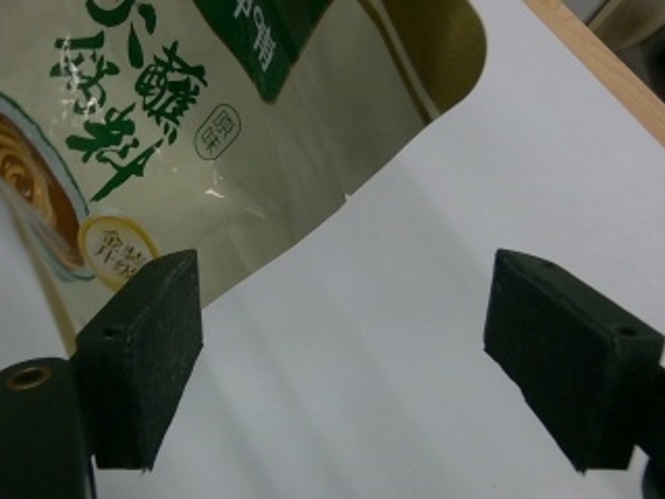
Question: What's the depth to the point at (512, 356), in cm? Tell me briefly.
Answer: About 9.2 cm.

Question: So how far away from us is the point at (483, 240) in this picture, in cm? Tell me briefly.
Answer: 25.5 cm, roughly.

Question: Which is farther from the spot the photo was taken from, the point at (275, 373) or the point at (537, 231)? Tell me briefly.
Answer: Looks like the point at (537, 231).

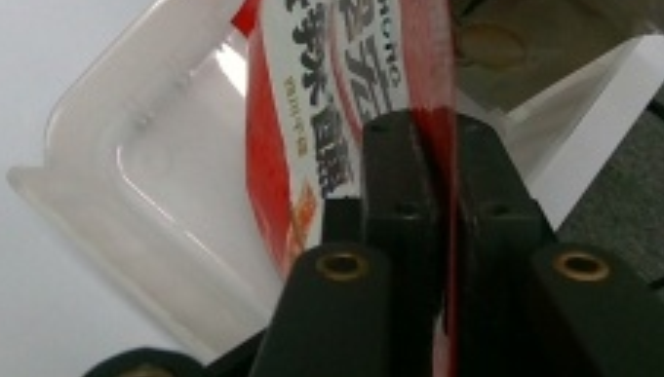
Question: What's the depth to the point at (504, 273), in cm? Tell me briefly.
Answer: About 7.7 cm.

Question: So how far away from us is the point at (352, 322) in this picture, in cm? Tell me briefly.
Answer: 6.3 cm, roughly.

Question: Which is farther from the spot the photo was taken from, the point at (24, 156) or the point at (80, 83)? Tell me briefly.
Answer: Looks like the point at (24, 156).

